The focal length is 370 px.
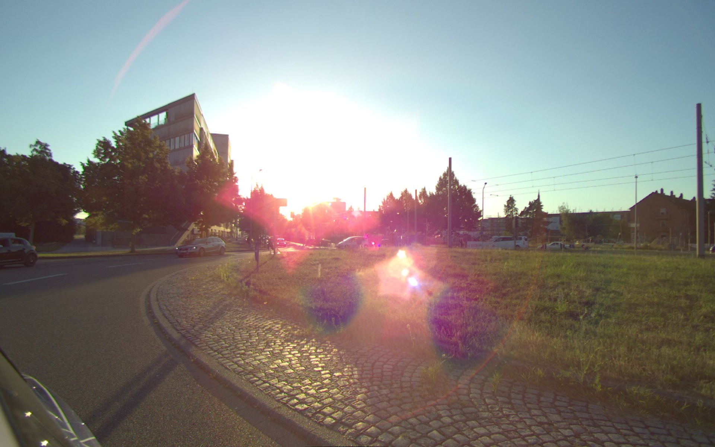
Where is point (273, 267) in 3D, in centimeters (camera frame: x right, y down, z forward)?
(-290, 162, 1369)

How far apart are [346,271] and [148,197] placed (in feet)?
105

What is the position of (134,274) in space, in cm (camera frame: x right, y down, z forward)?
(-825, 193, 1412)

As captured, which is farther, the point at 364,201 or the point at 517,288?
the point at 364,201

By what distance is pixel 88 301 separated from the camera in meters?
8.15

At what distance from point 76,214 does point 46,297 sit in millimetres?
27267

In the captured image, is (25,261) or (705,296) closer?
(705,296)

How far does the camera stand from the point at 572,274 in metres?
9.99

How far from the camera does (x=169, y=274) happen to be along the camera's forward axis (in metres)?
14.0

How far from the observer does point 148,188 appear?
34.4 metres

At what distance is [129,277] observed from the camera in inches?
517

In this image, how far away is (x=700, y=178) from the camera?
2027 cm

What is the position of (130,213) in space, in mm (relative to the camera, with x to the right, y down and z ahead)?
(-20605, -806, 34543)

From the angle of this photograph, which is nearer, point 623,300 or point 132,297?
point 623,300

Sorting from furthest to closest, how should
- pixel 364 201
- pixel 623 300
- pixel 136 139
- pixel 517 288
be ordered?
pixel 364 201
pixel 136 139
pixel 517 288
pixel 623 300

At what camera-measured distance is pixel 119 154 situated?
37142mm

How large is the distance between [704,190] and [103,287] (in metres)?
28.2

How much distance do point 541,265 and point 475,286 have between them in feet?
17.3

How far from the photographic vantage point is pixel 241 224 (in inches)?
2844

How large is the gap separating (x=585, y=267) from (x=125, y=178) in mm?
38389

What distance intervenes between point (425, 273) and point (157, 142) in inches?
1493

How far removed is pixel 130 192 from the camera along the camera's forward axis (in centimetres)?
3332

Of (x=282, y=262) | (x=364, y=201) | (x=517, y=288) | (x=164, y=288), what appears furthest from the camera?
(x=364, y=201)
